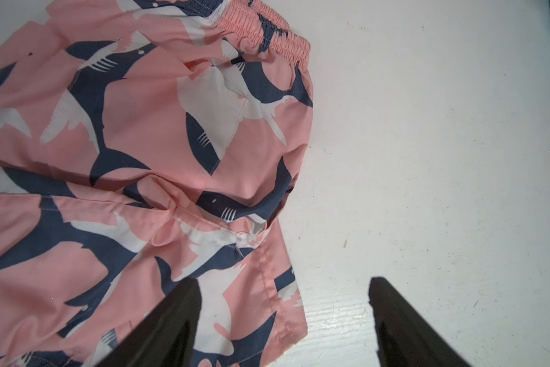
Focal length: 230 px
the pink shorts at [136, 112] forward distance from tips along the gripper's pointing direction:
10.6 centimetres
Image vertical correction to aim the jaws at the pink shorts at [136, 112]:
up
